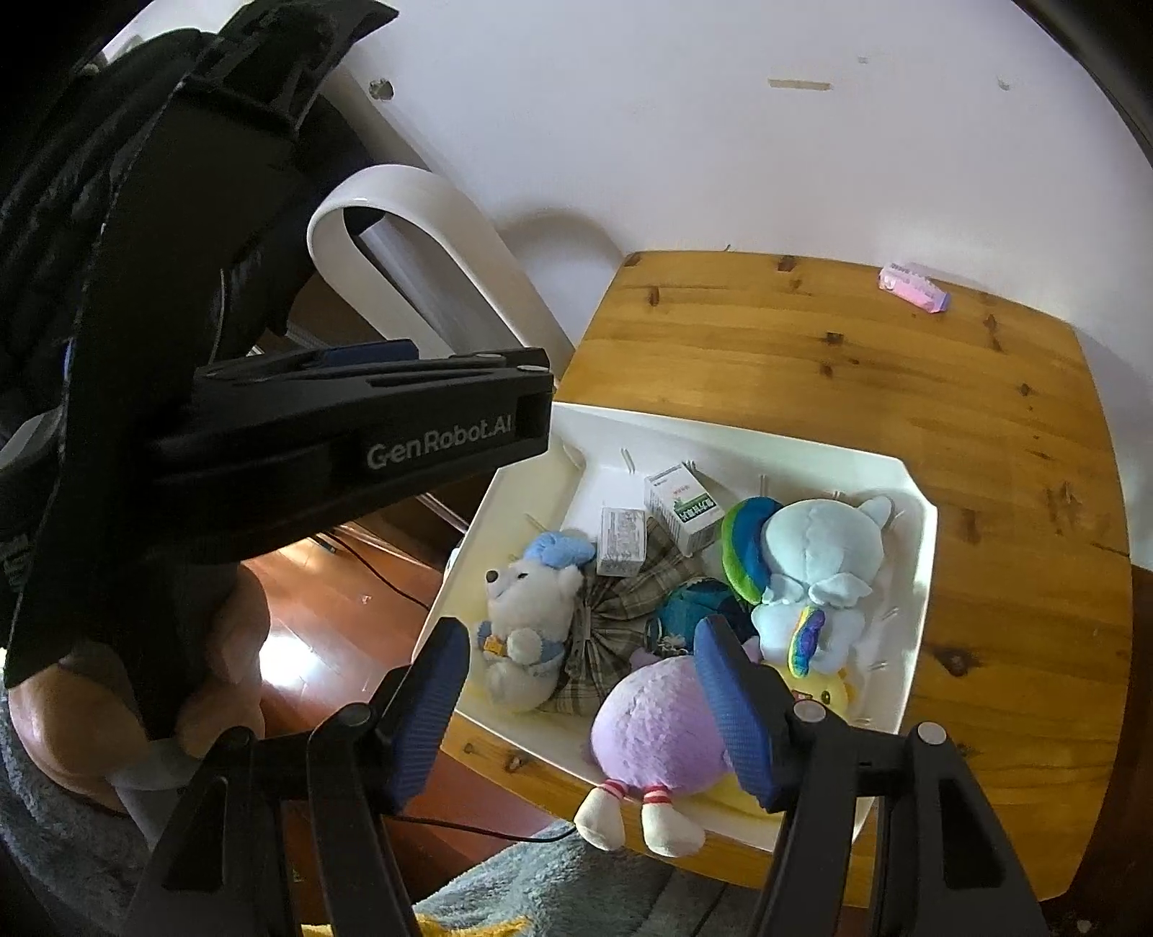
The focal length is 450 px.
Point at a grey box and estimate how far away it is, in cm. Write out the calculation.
Pixel: (620, 540)
Edge pixels: (620, 577), (624, 508)
Apparent span = sqrt((624 - 620)^2 + (577 - 508)^2) = 69 px
Real span ≈ 5.0 cm
Distance = focal length * real span / apparent span = 450 * 5.0 / 69 = 32.6 cm
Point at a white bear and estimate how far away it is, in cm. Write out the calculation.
Pixel: (518, 621)
Edge pixels: (486, 605), (570, 628)
Apparent span = sqrt((570 - 486)^2 + (628 - 605)^2) = 87 px
Real span ≈ 6.3 cm
Distance = focal length * real span / apparent span = 450 * 6.3 / 87 = 32.6 cm
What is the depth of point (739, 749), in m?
0.078
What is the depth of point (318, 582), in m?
1.483
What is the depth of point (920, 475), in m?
0.288
